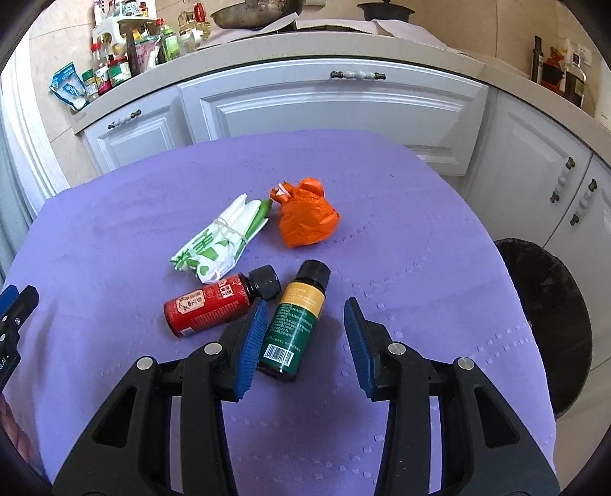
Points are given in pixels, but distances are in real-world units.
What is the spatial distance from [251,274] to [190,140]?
54.1 centimetres

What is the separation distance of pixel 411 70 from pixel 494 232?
511mm

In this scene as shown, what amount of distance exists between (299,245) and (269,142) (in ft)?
0.639

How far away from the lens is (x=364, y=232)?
17.6cm

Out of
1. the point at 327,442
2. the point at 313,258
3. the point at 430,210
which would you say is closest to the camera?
the point at 327,442

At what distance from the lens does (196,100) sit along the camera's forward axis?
40.7cm

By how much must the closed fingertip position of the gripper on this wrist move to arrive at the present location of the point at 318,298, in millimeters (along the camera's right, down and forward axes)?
(5, -9, -4)

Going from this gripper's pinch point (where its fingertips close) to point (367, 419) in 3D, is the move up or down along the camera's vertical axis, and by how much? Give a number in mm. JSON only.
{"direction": "down", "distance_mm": 49}

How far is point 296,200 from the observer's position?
15.7 centimetres

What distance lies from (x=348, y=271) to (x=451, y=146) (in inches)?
24.39

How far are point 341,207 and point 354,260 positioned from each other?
58 mm

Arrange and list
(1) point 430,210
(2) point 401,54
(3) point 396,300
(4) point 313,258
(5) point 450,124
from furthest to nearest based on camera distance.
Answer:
(5) point 450,124 > (2) point 401,54 > (1) point 430,210 > (4) point 313,258 > (3) point 396,300

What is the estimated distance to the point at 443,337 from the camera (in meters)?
0.114

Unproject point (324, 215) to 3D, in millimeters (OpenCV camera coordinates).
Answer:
(12, -20, 152)

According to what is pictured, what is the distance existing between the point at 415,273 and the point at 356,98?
0.458 m

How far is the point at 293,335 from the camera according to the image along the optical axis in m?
0.108

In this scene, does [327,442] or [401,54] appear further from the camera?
[401,54]

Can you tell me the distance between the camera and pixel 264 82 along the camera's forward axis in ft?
1.318

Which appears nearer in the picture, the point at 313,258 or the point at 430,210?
the point at 313,258

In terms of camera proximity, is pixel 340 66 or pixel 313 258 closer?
pixel 313 258

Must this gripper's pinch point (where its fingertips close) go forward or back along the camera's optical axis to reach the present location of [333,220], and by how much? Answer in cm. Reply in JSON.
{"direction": "forward", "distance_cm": 2.9}

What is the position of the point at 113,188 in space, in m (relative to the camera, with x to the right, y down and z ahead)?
(-0.306, -0.092, 0.272)

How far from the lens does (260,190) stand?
0.732 feet

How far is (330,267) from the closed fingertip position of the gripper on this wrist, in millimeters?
38

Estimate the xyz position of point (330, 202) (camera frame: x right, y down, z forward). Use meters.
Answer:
(0.021, -0.038, 0.202)

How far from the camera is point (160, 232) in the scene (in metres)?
0.193

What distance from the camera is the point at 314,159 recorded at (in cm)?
25.7
